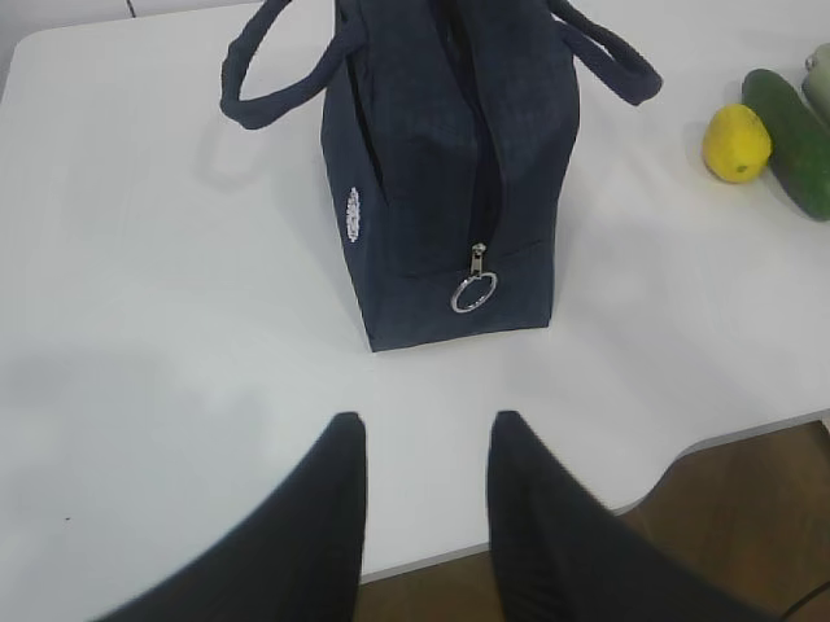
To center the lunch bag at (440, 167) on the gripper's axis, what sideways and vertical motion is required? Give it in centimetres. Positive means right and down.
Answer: (1, -2)
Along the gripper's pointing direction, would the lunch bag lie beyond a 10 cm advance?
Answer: yes
